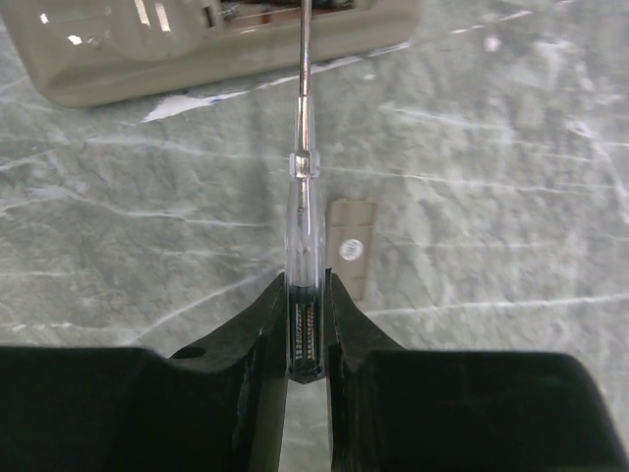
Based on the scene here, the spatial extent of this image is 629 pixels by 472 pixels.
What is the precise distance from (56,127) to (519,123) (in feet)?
0.67

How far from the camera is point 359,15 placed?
14.8cm

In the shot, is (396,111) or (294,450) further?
(294,450)

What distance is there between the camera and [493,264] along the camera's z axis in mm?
226

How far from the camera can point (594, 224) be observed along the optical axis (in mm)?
240

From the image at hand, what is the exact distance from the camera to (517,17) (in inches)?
6.75

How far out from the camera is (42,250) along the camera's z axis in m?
0.15

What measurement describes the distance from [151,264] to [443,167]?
142mm

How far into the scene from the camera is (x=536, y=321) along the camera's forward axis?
258 millimetres

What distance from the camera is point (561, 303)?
26.0 cm

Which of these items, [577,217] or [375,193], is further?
[577,217]

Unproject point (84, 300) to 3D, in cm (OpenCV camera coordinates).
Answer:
(-10.0, 2.8, 16.1)

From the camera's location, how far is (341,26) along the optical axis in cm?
14.7

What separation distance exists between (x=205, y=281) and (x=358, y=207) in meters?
0.08

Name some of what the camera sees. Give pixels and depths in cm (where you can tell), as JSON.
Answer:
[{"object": "tan battery cover", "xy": [351, 247], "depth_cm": 18.9}, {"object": "clear-handled screwdriver", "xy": [303, 217]}]

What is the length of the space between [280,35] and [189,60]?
0.03 metres

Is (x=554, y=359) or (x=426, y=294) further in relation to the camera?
(x=426, y=294)

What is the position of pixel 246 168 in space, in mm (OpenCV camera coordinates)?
(-31, -27, 161)
